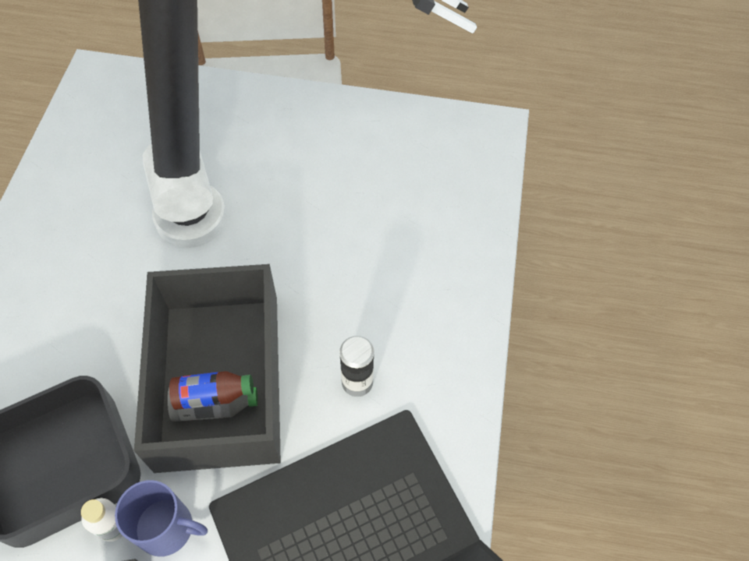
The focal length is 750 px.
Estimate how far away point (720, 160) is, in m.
2.653
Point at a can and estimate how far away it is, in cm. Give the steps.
Pixel: (356, 365)
Opposite edges: (340, 366), (373, 366)
Apparent span = 373 - 340 = 33 px
Real span: about 5.0 cm
Depth = focal length * real span / apparent span = 750 * 5.0 / 33 = 113.6 cm
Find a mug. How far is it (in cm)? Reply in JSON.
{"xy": [154, 516], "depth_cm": 115.5}
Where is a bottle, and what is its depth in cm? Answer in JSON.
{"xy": [101, 519], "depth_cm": 107.0}
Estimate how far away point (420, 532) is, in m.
1.140
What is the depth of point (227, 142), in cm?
152.3
